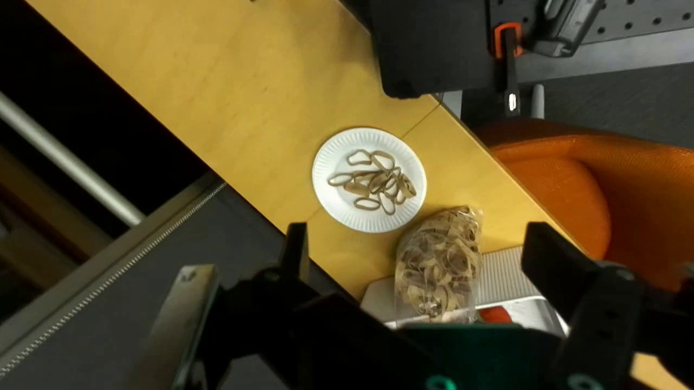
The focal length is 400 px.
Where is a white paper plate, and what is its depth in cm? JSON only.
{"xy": [331, 202], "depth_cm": 83.6}
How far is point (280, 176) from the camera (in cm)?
85.0
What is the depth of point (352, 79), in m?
0.708
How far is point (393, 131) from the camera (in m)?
0.731
